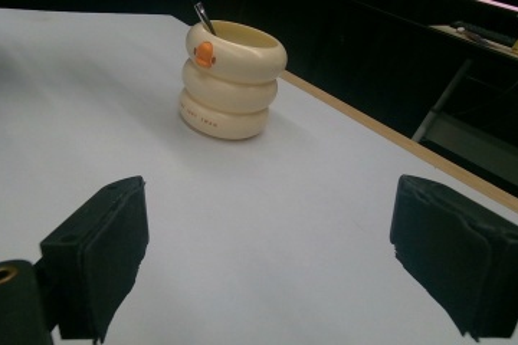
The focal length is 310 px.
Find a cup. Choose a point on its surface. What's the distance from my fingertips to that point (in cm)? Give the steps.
Where the fingertips would meet: at (265, 190), depth ≈ 11.2 cm
Cup: at (233, 66), depth ≈ 28.3 cm
Forward = object depth − fingertip depth = 28.3 − 11.2 = 17.1 cm
Right of the fingertips ≈ -1.5 cm
Down from the fingertips ≈ -10.2 cm
Total distance = √(forward² + right² + down²) = √(17.1² + (-1.5)² + (-10.2)²) = 20.0 cm
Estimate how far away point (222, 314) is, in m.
0.187
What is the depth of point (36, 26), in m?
0.454
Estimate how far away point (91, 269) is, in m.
0.061
